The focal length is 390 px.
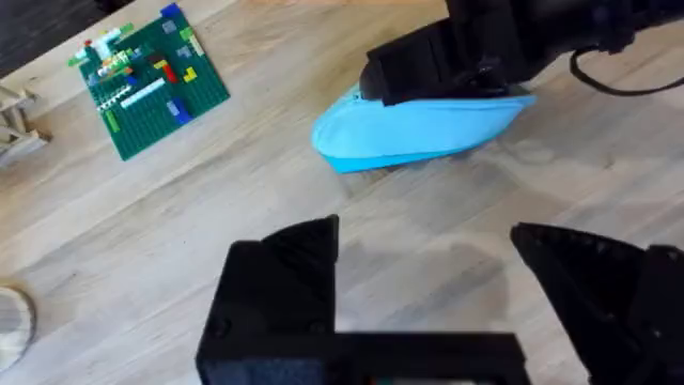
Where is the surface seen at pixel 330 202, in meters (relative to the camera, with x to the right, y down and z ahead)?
(-0.010, 0.007, 0.462)

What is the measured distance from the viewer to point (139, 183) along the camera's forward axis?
0.494 meters

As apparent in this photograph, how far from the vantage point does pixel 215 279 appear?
0.459 meters

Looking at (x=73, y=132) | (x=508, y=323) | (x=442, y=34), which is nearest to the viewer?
(x=442, y=34)

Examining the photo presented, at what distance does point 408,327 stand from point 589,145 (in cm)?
28.9

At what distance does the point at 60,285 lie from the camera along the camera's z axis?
0.479m

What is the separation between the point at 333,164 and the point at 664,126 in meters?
0.373

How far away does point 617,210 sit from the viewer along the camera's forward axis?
1.397 feet

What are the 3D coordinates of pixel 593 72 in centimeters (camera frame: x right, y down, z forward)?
(30.0, -14.7, 45.8)

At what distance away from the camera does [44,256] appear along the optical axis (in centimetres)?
48.9

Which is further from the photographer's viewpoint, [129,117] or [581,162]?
[129,117]

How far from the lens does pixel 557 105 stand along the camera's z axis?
455mm

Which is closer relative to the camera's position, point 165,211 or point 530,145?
point 530,145

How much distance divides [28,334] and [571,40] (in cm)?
61.3

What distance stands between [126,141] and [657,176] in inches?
24.83

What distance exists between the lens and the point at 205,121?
501 millimetres

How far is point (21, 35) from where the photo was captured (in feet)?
5.129

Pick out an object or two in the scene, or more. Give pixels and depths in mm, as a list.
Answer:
- bag [417, 128]: 397 mm
